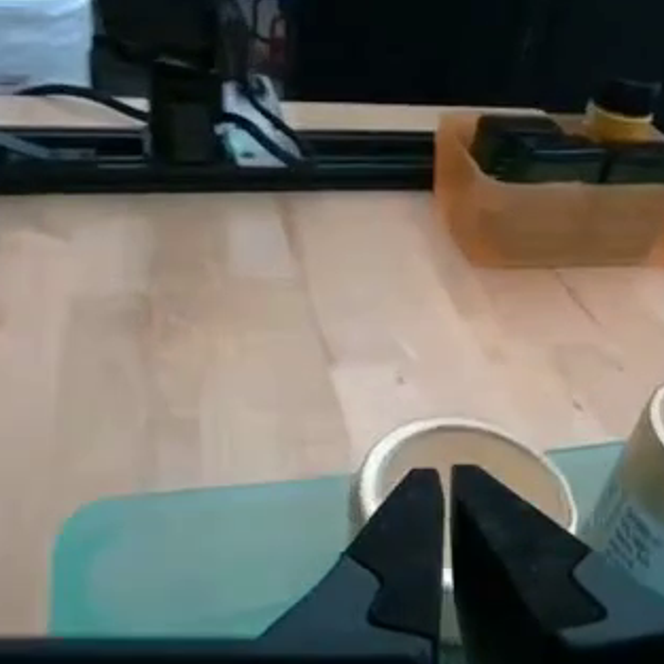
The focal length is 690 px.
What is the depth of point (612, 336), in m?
0.442
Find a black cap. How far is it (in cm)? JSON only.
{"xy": [626, 96], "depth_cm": 49.0}
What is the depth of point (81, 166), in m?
0.488
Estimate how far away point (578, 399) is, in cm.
39.1
